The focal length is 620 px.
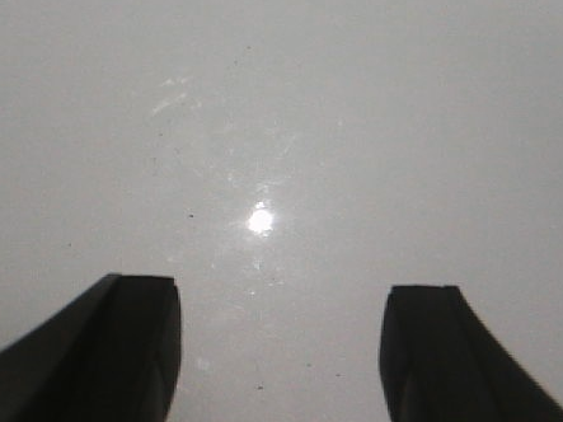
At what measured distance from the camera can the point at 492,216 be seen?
0.369 metres

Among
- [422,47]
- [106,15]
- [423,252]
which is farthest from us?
[106,15]

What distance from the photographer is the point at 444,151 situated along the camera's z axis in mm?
396

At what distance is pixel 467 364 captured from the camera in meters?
0.092

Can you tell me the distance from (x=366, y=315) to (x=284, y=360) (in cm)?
5.1

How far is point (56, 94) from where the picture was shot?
0.445 meters

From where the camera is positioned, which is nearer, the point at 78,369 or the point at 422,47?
the point at 78,369

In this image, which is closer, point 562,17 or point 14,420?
point 14,420

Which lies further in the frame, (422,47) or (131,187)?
(422,47)

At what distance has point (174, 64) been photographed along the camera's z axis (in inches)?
17.87

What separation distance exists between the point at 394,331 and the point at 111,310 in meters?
0.047

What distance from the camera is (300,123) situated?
417mm

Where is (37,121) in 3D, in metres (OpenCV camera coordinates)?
(-0.169, -0.062, 0.432)

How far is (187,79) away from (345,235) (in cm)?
17.0

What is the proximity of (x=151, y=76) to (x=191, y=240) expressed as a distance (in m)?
0.143

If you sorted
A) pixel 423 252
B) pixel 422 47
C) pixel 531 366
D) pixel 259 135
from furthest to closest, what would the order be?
pixel 422 47, pixel 259 135, pixel 423 252, pixel 531 366

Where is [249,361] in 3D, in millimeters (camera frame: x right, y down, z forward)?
(-17, 79, 332)

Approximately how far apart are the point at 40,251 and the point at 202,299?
106 millimetres

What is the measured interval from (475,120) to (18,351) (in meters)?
0.368

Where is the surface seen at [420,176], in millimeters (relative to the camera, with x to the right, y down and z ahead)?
(86, -22, 388)

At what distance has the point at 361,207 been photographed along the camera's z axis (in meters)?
0.378

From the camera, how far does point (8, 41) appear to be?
478 millimetres

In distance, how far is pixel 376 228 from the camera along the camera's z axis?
0.370 meters
